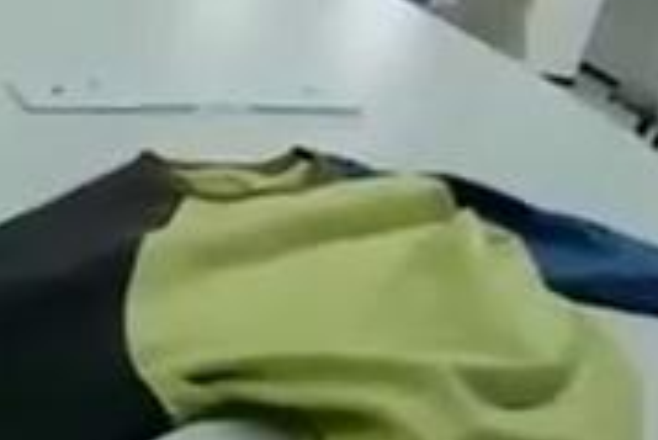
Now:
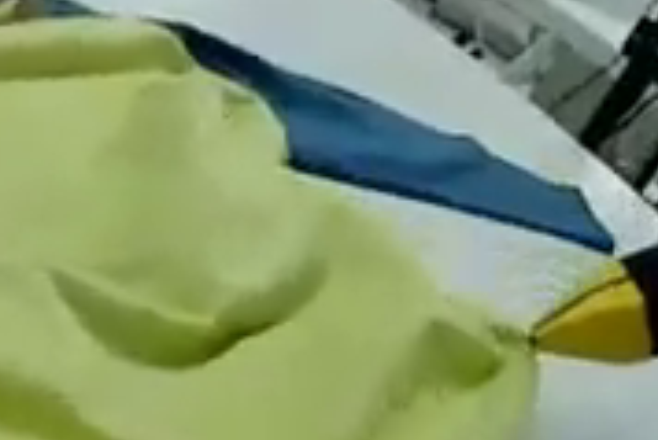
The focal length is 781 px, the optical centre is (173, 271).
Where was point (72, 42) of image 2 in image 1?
[367, 202]
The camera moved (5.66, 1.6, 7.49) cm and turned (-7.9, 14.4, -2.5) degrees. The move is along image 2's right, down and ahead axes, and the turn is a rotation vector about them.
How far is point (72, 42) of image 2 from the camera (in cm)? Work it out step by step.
Match in image 1: (367, 202)
Lens distortion: too large to triangulate
Estimated depth: about 38.0 cm
